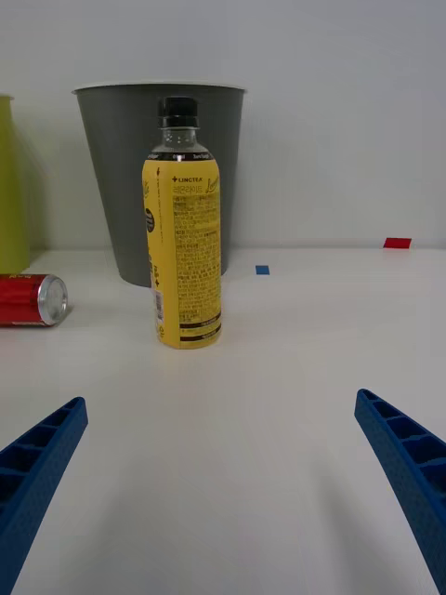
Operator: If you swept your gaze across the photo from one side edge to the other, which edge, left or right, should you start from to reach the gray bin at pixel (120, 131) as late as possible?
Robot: Right
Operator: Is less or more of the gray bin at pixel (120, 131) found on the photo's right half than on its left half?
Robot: Less
